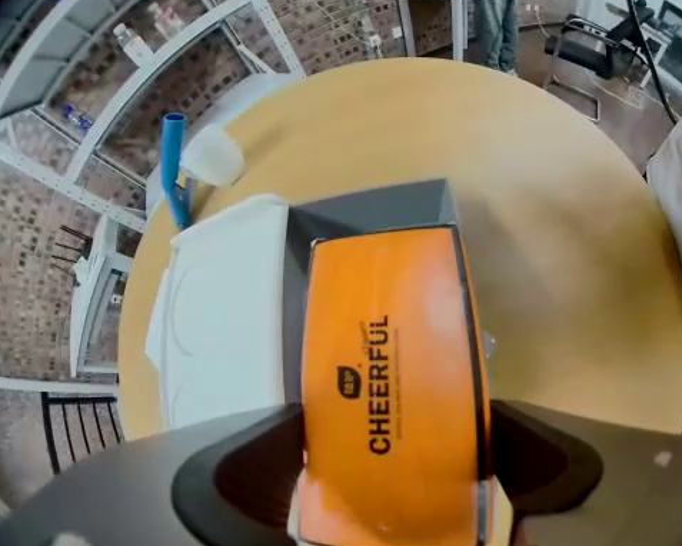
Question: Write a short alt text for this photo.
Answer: A gripper holds an orange package over an open grey box on a round wooden-coloured table in a room with brick-patterned surfaces.

Question: Looking at this photo, what's the depth of point column 468, row 386?
Answer: 7.1 cm

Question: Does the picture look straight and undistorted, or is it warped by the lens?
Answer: It is warped by a wide-angle lens, which makes straight lines such as the shelving look curved.

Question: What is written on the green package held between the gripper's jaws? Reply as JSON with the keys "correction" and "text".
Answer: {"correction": "The package is orange, not green.", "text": "CHEERFUL"}

